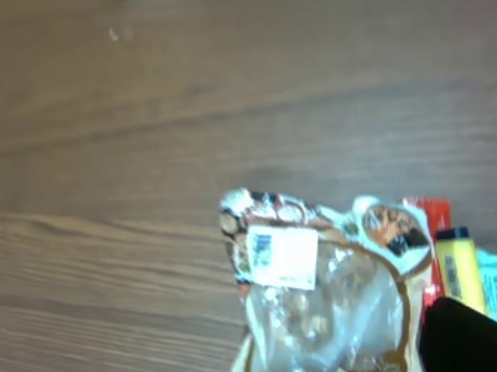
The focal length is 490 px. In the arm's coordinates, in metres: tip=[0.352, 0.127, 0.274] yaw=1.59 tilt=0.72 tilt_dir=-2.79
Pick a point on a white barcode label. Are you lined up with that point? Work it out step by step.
White barcode label: pixel (285, 256)
Going straight down, the gripper lands at: (294, 280)
Error right in the picture ≈ -0.006 m
Error up in the picture ≈ 0.016 m
Picture right, in the arm's axes = (cos(yaw), sin(yaw)) = (cos(1.59), sin(1.59)) = (-0.019, 1.000)
Picture up, in the arm's axes = (-sin(yaw), cos(yaw)) = (-1.000, -0.019)
Move = error right × picture right + error up × picture up = -0.006 × (-0.019, 1.000) + 0.016 × (-1.000, -0.019) = (-0.016, -0.006) m
New position = tip + move = (0.352, 0.127) + (-0.016, -0.006) = (0.336, 0.121) m
Distance to move = √((-0.016)² + (-0.006)²) = 0.017 m
Lined up (within 0.02 m)? 0.017 < 0.02, so yes
